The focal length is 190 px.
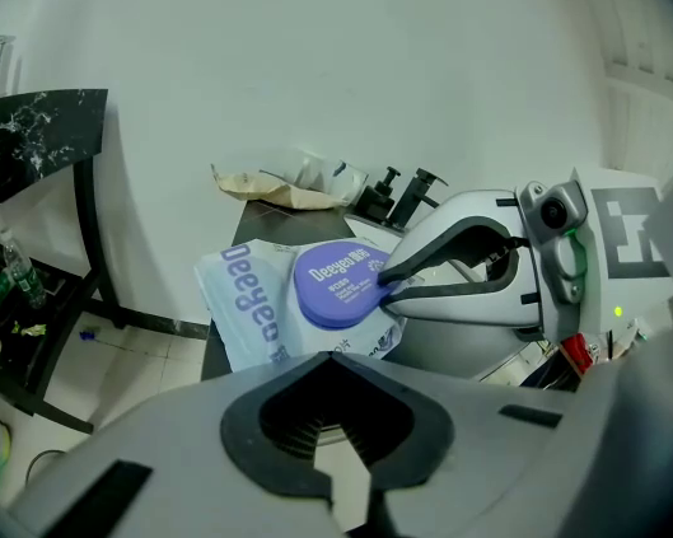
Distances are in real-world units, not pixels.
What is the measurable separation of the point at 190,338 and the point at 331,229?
0.797 meters

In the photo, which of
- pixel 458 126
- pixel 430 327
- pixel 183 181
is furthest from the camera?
pixel 458 126

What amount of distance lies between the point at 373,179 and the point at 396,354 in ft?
1.487

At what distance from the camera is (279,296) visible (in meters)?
0.114

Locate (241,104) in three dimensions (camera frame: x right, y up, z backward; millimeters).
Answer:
(-191, 335, -288)

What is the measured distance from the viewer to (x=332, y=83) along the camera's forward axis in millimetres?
307

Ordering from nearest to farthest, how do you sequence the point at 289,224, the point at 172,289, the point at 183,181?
the point at 289,224, the point at 183,181, the point at 172,289

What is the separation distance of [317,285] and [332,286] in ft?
0.041

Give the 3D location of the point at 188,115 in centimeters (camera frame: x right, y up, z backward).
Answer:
(-30.2, 31.8, -26.3)

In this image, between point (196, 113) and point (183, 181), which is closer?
point (196, 113)

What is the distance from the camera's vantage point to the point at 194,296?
55.5 cm

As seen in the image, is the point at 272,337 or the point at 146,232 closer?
the point at 272,337

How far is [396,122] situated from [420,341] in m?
0.485

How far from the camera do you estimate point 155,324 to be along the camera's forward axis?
22.52 inches

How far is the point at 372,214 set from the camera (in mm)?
483

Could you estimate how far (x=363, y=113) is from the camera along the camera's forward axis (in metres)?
0.364

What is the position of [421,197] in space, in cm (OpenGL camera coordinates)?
(22.5, 18.5, -46.4)

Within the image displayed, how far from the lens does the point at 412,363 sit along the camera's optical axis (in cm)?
14.9

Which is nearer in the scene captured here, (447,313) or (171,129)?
(447,313)

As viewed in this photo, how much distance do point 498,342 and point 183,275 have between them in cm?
78.2

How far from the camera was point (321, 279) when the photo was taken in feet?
0.437

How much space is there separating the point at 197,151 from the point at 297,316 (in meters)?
0.446

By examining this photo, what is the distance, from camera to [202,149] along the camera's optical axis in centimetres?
31.9
